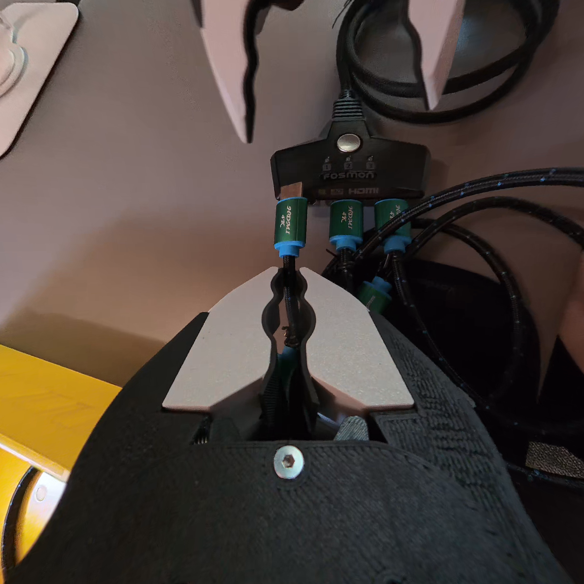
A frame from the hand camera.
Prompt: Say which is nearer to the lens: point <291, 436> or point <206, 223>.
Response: point <291, 436>

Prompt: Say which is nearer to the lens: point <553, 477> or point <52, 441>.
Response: point <52, 441>

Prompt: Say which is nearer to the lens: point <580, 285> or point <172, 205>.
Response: point <580, 285>

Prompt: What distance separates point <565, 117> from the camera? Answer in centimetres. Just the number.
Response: 16.6

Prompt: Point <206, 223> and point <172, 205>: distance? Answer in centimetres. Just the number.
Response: 4.1

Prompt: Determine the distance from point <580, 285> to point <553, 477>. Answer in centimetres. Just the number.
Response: 10.8

